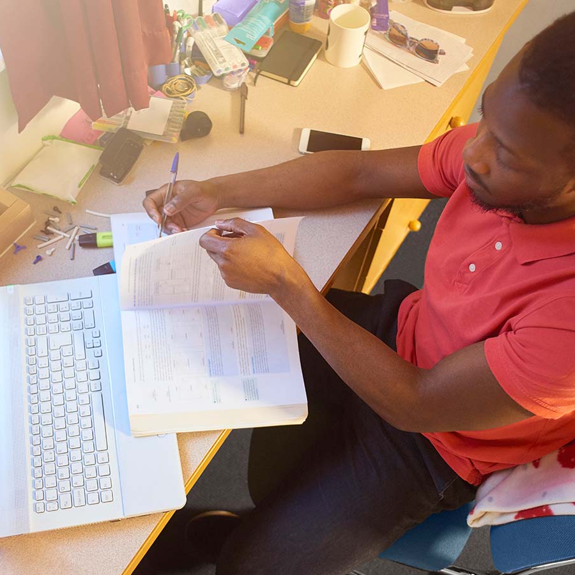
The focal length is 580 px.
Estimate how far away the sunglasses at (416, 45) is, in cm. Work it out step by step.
Edge pixels: (388, 27), (443, 55)
Actual size across the line of sight ≈ 15.9 cm
Size in pixels = √((443 − 388)² + (55 − 27)²) = 62 px
Distance = focal length × actual size ÷ size in pixels = 580 × 15.9 ÷ 62 = 148.7 cm
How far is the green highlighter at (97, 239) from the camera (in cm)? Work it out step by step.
Edge pixels: (77, 241), (112, 239)
Actual size across the line of sight ≈ 6.6 cm
Size in pixels = √((112 − 77)² + (241 − 239)²) = 35 px
Distance = focal length × actual size ÷ size in pixels = 580 × 6.6 ÷ 35 = 109.4 cm
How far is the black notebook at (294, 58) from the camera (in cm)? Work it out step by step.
Edge pixels: (304, 35), (275, 80)
Actual size across the line of sight ≈ 13.5 cm
Size in pixels = √((304 − 275)² + (80 − 35)²) = 54 px
Distance = focal length × actual size ÷ size in pixels = 580 × 13.5 ÷ 54 = 145.0 cm
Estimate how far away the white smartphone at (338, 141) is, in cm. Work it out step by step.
Edge pixels: (299, 138), (369, 148)
Actual size across the line of sight ≈ 15.7 cm
Size in pixels = √((369 − 299)² + (148 − 138)²) = 71 px
Distance = focal length × actual size ÷ size in pixels = 580 × 15.7 ÷ 71 = 128.3 cm
